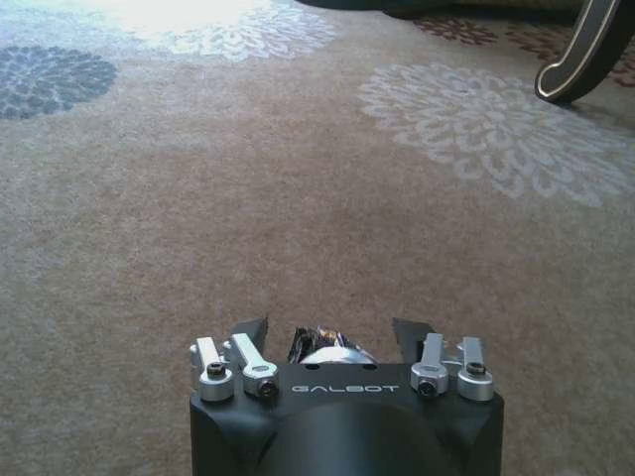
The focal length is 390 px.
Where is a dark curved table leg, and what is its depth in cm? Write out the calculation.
Pixel: (605, 27)
Edge pixels: (571, 38), (613, 66)
Apparent size = √((613 − 571)² + (66 − 38)²) = 50 px
Actual size ≈ 7.7 cm
Depth = focal length × actual size / apparent size = 390 × 7.7 / 50 = 60.1 cm
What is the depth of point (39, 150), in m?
0.419
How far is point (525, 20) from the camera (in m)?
1.116
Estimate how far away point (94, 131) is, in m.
0.457
